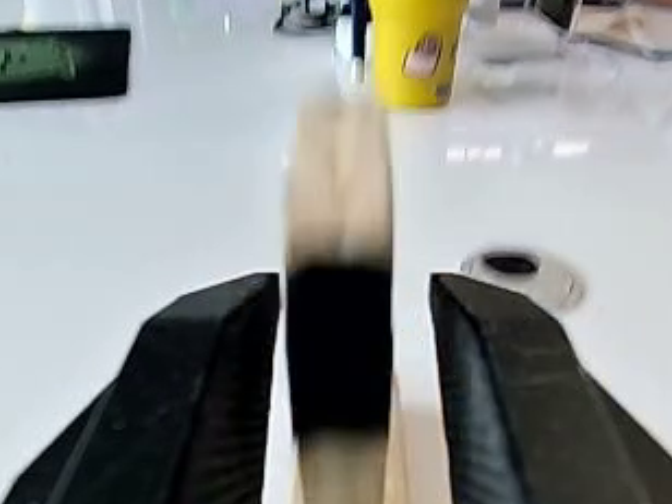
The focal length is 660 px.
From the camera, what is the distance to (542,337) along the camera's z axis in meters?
0.07

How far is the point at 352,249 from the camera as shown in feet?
0.29

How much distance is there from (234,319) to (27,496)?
28 millimetres

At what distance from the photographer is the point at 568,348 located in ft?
0.23

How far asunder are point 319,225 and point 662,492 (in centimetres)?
5.1

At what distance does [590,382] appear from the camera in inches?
2.58

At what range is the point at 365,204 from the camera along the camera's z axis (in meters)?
0.09

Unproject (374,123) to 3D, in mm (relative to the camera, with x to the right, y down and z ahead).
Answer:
(6, -20, 100)

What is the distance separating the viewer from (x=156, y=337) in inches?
2.99

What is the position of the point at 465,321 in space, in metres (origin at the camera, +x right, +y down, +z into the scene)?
(0.015, 0.008, 0.077)

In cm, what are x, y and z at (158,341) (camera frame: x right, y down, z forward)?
(-2.0, 1.0, 7.3)

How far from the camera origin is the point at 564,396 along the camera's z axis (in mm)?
64

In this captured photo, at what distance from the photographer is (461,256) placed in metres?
0.35

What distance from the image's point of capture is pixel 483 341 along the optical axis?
7.2 centimetres
